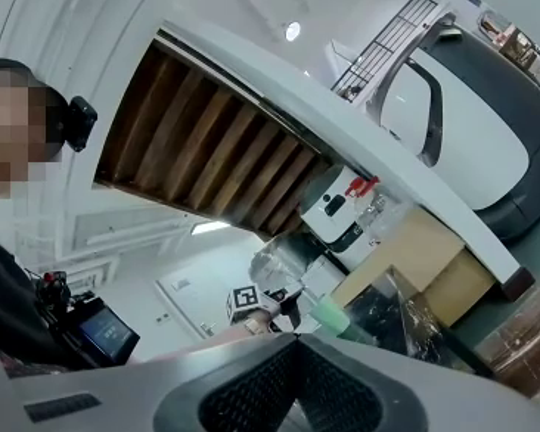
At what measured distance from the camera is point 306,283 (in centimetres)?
127.8

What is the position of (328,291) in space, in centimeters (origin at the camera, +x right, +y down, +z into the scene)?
(33.5, 44.2, 122.1)

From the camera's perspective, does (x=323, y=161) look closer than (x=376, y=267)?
No

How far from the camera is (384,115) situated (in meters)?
0.98

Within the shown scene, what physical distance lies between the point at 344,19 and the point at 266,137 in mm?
5199

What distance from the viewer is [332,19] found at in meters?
4.40

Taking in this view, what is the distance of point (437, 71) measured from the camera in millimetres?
745

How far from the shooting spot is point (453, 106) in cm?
74.0

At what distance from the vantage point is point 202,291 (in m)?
3.26

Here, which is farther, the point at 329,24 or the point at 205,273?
the point at 329,24

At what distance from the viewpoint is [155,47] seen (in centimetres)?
134.5

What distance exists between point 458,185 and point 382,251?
521 mm

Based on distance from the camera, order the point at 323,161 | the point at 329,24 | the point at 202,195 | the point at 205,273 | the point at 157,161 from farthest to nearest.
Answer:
the point at 329,24
the point at 205,273
the point at 323,161
the point at 202,195
the point at 157,161

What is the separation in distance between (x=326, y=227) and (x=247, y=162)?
1.14 m

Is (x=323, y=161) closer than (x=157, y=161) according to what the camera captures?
No

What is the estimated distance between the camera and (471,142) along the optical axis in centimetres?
72.7

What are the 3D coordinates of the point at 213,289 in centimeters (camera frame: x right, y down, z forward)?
(-91.1, 115.8, 338.4)

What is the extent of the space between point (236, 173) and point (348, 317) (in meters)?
2.01

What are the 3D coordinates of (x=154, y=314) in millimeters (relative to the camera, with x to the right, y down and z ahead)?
(-1480, 1228, 2532)

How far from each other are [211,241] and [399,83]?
4014 millimetres

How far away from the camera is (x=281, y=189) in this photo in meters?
2.62

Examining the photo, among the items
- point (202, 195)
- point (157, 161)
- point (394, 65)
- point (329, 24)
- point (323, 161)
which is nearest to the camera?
point (394, 65)

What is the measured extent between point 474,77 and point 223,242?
4385mm
